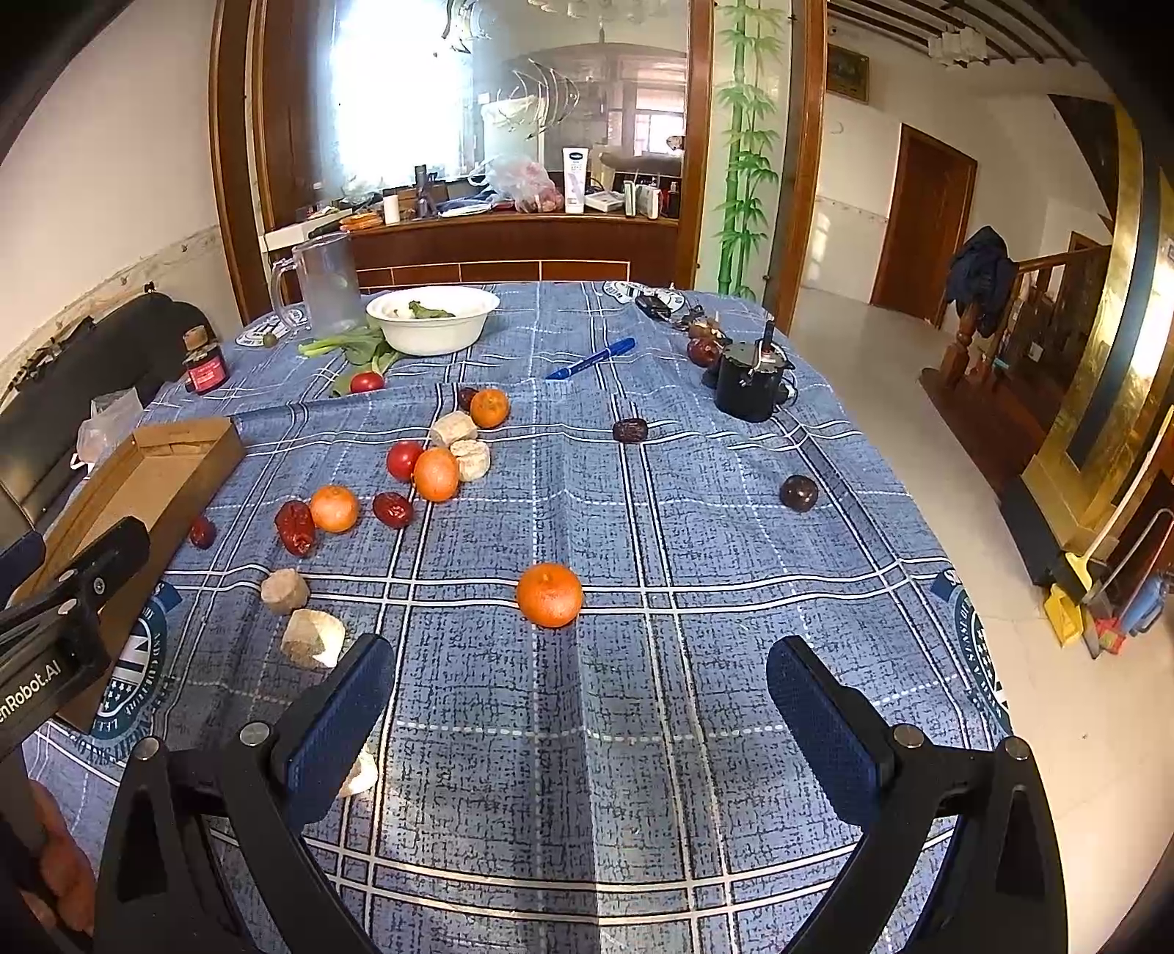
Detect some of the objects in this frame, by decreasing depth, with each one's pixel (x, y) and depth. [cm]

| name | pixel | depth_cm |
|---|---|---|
| white bowl | [470, 307] | 49.0 |
| clear glass pitcher | [333, 304] | 47.2 |
| green leafy vegetable | [365, 348] | 46.1 |
| red cherry tomato | [365, 381] | 38.5 |
| red dried date | [633, 430] | 34.0 |
| beige cut root piece | [458, 425] | 32.7 |
| beige cut root piece | [472, 456] | 30.5 |
| red cherry tomato | [402, 457] | 29.7 |
| red dried date | [392, 509] | 27.0 |
| red dried date | [202, 532] | 25.0 |
| red dried date | [293, 521] | 24.9 |
| beige cut root piece | [283, 591] | 21.7 |
| beige cut root piece | [311, 638] | 18.7 |

